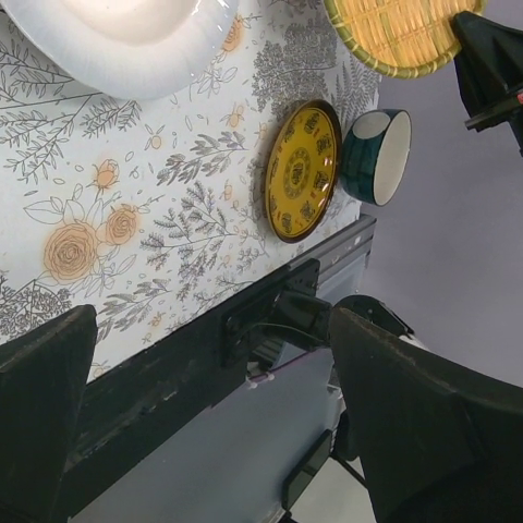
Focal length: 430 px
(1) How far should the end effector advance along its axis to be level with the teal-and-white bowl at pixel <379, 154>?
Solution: 0.318 m
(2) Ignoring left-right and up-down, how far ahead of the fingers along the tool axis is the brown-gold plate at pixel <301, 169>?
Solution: 0.299 m
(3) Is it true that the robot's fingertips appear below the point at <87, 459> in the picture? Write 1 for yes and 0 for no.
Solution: 0
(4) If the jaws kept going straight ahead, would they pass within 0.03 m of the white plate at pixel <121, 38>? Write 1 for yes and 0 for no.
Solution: 0
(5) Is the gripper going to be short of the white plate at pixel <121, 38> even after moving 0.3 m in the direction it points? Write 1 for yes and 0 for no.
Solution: 0
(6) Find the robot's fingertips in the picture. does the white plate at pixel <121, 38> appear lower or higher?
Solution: higher
